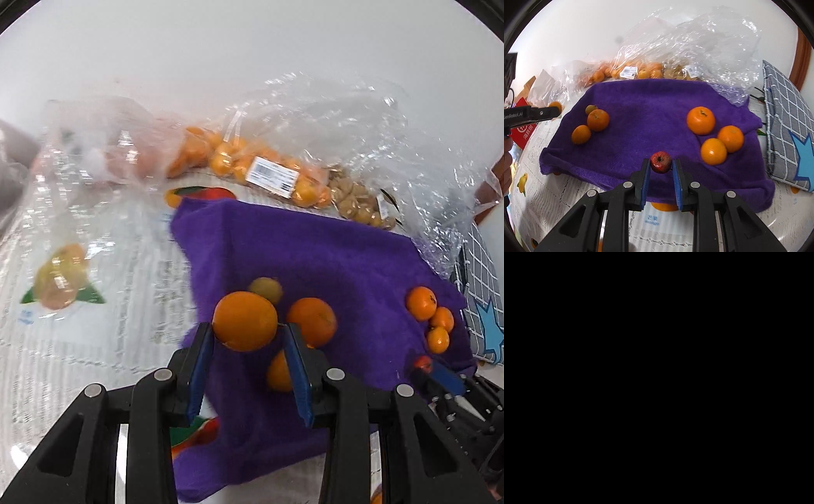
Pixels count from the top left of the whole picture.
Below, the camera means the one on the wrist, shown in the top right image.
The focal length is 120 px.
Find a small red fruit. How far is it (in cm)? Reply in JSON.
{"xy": [661, 162], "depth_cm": 11.4}
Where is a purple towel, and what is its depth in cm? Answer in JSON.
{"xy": [639, 108], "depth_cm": 22.3}
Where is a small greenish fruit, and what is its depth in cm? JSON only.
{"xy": [590, 109], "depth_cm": 20.3}
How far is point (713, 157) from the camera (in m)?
0.131
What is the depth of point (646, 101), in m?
0.237
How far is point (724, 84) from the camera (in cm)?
19.5
